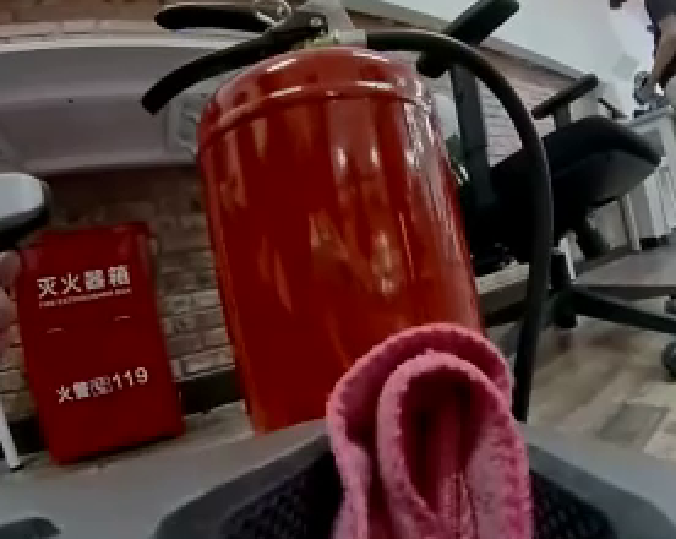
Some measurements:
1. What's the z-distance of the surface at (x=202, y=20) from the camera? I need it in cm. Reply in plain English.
Maybe 20.2 centimetres.
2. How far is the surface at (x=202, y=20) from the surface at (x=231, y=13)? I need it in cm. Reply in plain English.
Roughly 2.0 centimetres.
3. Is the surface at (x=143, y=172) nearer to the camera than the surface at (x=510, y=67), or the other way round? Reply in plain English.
The surface at (x=143, y=172) is nearer the lens.
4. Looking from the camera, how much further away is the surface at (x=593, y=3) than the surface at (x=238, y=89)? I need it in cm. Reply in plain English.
Just about 191.9 centimetres.
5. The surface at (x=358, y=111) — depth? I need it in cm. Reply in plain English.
It's about 13.8 centimetres away.
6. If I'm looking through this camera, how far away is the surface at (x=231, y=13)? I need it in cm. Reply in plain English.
Looks like 19.7 centimetres.
